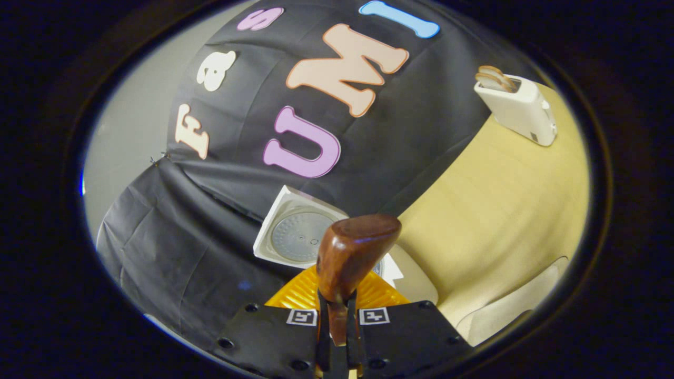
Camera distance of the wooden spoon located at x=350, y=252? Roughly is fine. 6 centimetres
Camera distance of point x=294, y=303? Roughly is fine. 8 centimetres
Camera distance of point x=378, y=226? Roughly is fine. 7 centimetres
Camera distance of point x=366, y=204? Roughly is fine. 72 centimetres
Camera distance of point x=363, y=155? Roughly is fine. 59 centimetres
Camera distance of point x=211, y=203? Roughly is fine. 70 centimetres
